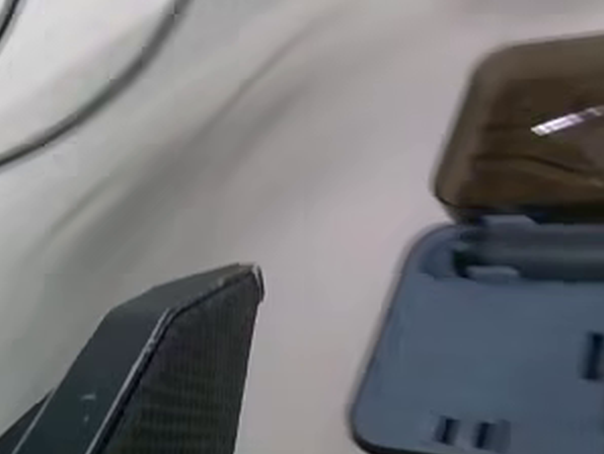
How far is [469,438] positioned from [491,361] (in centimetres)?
2.3

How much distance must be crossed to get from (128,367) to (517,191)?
7.97 inches

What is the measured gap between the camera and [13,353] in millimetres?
354

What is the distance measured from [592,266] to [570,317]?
0.02 m

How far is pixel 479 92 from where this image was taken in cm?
29.1

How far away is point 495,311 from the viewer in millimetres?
226

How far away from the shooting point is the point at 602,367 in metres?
0.20

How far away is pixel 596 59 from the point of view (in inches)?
10.72

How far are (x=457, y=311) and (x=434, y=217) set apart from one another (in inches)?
1.94

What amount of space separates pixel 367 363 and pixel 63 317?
0.539 feet

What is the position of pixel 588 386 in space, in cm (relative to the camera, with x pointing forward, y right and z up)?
(19.8, 7.4, -4.1)

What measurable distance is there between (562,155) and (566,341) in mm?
72

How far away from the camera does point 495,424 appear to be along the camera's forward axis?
0.669 ft

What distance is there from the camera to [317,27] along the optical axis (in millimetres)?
395

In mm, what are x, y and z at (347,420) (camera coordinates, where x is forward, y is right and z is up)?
(242, 14, -58)

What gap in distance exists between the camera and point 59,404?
0.225 feet

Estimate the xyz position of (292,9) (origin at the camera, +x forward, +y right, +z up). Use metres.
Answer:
(0.418, -0.004, 0.112)

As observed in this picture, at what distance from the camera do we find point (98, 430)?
6.5 centimetres
